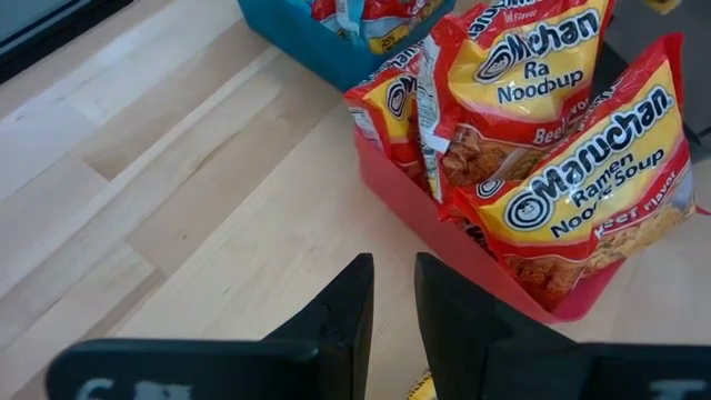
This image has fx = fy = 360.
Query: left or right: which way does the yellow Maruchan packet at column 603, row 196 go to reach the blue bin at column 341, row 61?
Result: left
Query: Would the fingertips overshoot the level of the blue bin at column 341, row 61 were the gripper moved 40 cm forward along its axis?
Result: Yes.
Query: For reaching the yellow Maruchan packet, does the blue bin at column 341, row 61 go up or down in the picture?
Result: down
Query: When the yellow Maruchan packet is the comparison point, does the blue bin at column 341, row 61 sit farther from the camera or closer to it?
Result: farther
